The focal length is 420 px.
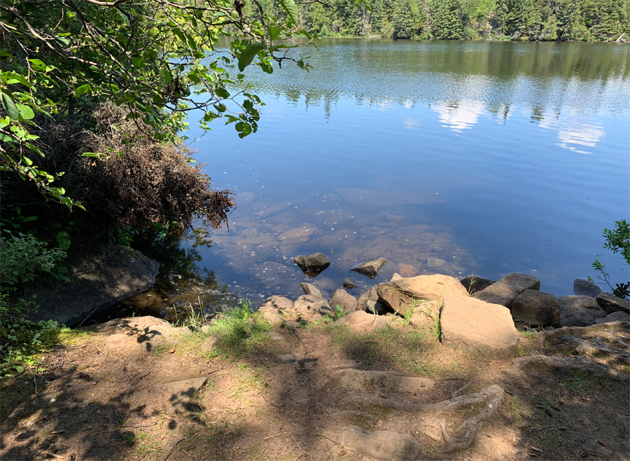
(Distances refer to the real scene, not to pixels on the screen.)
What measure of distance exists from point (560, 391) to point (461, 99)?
25382 mm

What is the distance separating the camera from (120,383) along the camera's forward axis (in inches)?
165

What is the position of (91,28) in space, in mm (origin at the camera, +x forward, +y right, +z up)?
(3400, -1804, 1629)

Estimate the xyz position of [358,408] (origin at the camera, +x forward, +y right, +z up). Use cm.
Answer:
(388, 40, -163)

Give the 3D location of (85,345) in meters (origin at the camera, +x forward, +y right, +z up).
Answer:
(4.83, -2.63, -1.31)

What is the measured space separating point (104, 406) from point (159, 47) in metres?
4.80

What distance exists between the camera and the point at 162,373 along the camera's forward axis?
445 centimetres

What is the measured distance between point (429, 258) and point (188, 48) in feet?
26.0

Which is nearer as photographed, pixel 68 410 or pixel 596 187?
pixel 68 410

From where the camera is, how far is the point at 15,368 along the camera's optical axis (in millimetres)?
4086

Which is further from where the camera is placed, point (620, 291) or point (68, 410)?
point (620, 291)

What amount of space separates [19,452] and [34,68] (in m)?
3.01

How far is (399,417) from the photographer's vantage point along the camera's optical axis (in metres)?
3.73

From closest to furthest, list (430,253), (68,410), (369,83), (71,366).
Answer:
(68,410)
(71,366)
(430,253)
(369,83)

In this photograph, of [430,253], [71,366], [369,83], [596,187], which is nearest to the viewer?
[71,366]

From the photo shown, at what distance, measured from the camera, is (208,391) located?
4.07 meters

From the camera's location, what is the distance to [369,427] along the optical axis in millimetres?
3605

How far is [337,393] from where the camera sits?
13.6ft

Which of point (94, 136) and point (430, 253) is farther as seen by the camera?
point (430, 253)

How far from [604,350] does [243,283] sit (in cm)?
639

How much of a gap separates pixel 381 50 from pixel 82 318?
174 feet

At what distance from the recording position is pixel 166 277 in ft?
29.3

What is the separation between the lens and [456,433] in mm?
3510
